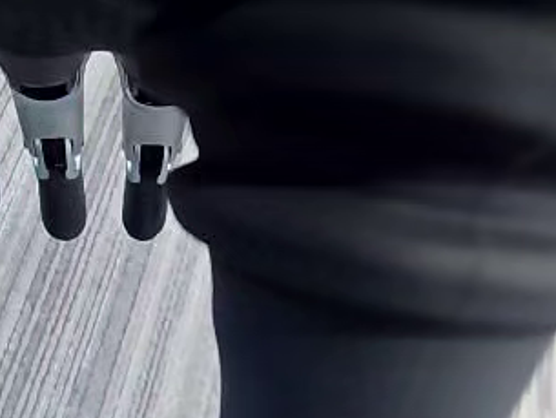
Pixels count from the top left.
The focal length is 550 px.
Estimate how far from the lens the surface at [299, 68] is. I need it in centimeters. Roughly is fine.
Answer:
5 centimeters
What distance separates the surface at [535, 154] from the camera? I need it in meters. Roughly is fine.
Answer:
0.05 meters
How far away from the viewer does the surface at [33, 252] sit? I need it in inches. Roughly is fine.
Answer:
17 inches
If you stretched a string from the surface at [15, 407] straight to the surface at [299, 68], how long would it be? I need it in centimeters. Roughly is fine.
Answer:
42 centimeters
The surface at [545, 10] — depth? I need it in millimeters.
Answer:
50 millimeters
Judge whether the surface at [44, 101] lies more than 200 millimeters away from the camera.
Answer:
Nope
